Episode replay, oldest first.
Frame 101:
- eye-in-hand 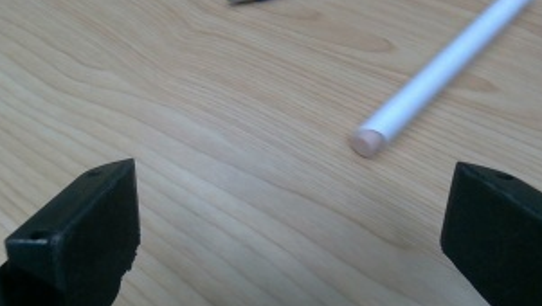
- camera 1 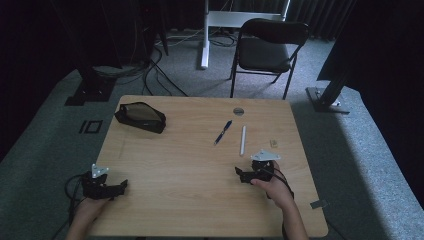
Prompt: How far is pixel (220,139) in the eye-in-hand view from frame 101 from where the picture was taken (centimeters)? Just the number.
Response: 16.4

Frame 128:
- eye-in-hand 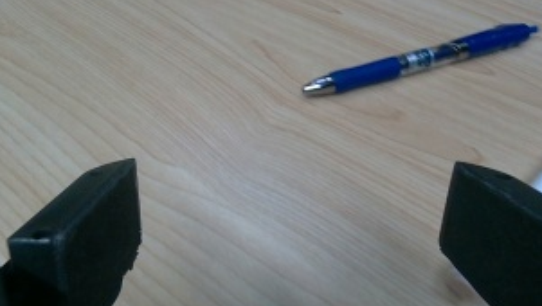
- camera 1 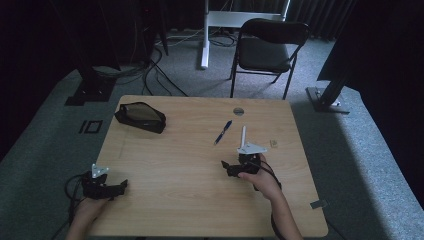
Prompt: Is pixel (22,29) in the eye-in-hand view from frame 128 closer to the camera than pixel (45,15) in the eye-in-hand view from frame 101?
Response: No

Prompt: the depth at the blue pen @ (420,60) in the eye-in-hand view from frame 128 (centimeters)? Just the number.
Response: 21.6

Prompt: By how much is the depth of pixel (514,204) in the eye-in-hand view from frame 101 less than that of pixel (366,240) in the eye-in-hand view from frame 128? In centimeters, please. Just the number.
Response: 8.3

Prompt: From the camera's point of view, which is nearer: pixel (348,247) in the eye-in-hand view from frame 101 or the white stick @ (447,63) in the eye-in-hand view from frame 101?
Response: pixel (348,247) in the eye-in-hand view from frame 101

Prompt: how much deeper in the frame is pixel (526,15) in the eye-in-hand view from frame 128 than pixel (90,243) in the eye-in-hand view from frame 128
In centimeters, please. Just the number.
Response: 18.9

